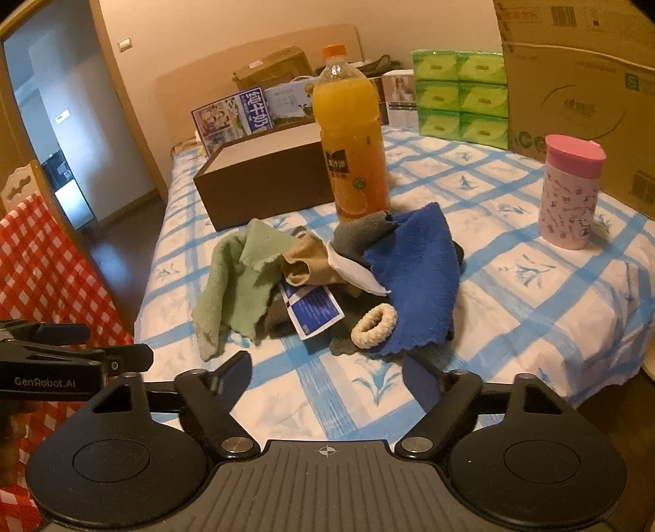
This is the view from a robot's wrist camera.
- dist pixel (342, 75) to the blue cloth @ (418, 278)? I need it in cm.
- approx 27 cm
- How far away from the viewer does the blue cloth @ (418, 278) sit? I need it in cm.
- It's roughly 28 cm from the lens.
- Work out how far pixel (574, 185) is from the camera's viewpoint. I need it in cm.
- It's about 27 cm away.
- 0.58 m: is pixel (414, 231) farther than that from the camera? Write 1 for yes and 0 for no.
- 0
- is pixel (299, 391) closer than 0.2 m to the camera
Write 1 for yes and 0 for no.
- 0
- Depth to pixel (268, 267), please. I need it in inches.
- About 13 in from the camera.
